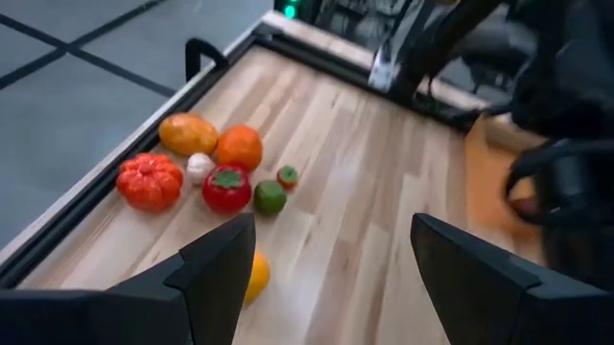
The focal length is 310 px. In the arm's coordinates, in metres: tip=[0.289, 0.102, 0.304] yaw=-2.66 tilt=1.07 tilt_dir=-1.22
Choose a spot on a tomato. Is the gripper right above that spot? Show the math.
Tomato: at (227, 187)
Where the gripper would land: below the image
Offset right in the image ≈ -0.064 m
Offset up in the image ≈ 0.196 m
Image right, in the arm's axes = (cos(yaw), sin(yaw)) = (cos(-2.66), sin(-2.66)) = (-0.886, -0.463)
Image up, in the arm's axes = (-sin(yaw), cos(yaw)) = (0.463, -0.886)
Move = offset right × image right + offset up × image up = -0.064 × (-0.886, -0.463) + 0.196 × (0.463, -0.886) = (0.147, -0.144) m
New position = tip + move = (0.289, 0.102) + (0.147, -0.144) = (0.436, -0.042) m
Length of the move = √(0.147² + (-0.144)²) = 0.206 m
Lined up (within 0.02 m)? 0.206 ≥ 0.02, so no
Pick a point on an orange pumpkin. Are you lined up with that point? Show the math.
Orange pumpkin: at (150, 180)
Where the gripper would land: below the image
Offset right in the image ≈ -0.161 m
Offset up in the image ≈ 0.193 m
Image right, in the arm's axes = (cos(yaw), sin(yaw)) = (cos(-2.66), sin(-2.66)) = (-0.886, -0.463)
Image up, in the arm's axes = (-sin(yaw), cos(yaw)) = (0.463, -0.886)
Move = offset right × image right + offset up × image up = -0.161 × (-0.886, -0.463) + 0.193 × (0.463, -0.886) = (0.232, -0.096) m
New position = tip + move = (0.289, 0.102) + (0.232, -0.096) = (0.521, 0.006) m
Length of the move = √(0.232² + (-0.096)²) = 0.251 m
Lined up (within 0.02 m)? 0.251 ≥ 0.02, so no
